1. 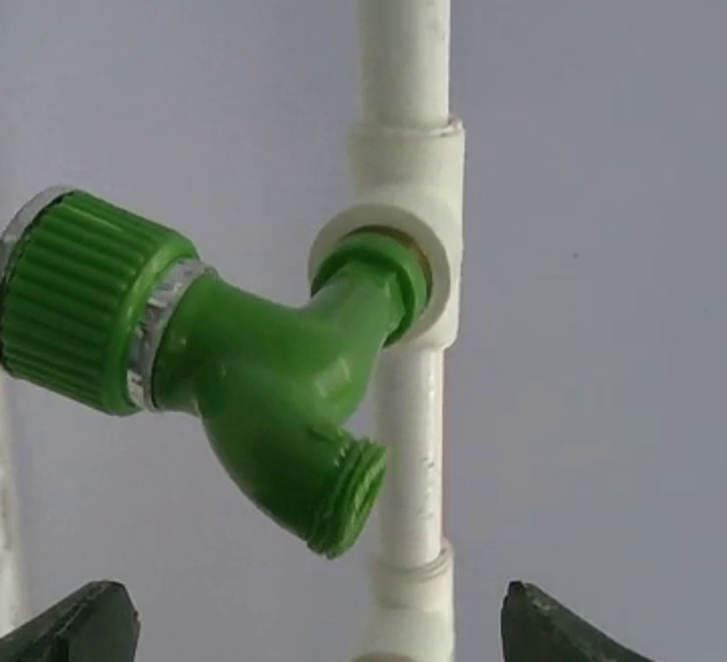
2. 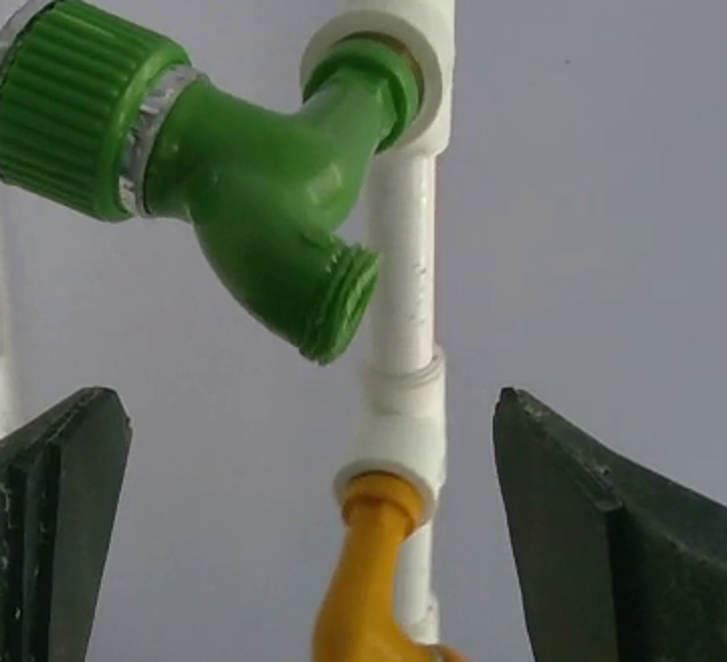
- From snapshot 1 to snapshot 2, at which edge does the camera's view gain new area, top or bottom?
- Bottom.
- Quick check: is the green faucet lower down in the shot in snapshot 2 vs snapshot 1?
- No.
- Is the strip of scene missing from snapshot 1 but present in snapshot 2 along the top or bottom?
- Bottom.
